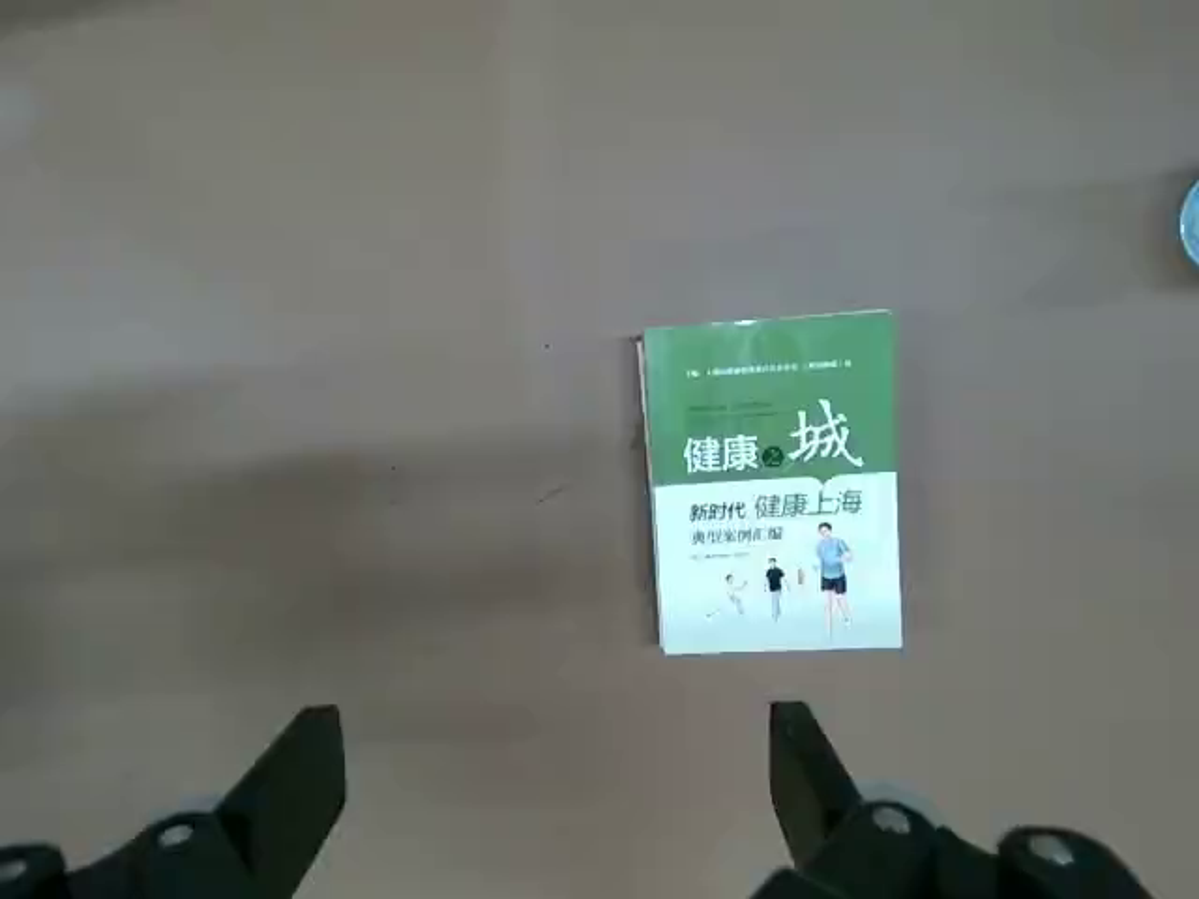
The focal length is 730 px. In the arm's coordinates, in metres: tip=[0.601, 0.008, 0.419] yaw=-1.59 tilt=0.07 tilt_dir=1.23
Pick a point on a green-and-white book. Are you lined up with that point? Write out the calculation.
Green-and-white book: at (774, 482)
Where the gripper would land: (627, 472)
Error right in the image ~ 0.106 m
Error up in the image ~ -0.001 m
Image right, in the arm's axes = (cos(yaw), sin(yaw)) = (cos(-1.59), sin(-1.59)) = (-0.019, -1.000)
Image up, in the arm's axes = (-sin(yaw), cos(yaw)) = (1.000, -0.019)
Move = error right * image right + error up * image up = 0.106 * (-0.019, -1.000) + (-0.001) * (1.000, -0.019) = (-0.003, -0.106) m
Target = tip + move = (0.601, 0.008) + (-0.003, -0.106) = (0.598, -0.098) m
Length of the move = sqrt((-0.003)**2 + (-0.106)**2) = 0.106 m
Lined up (within 0.02 m)? 0.106 >= 0.02, so no
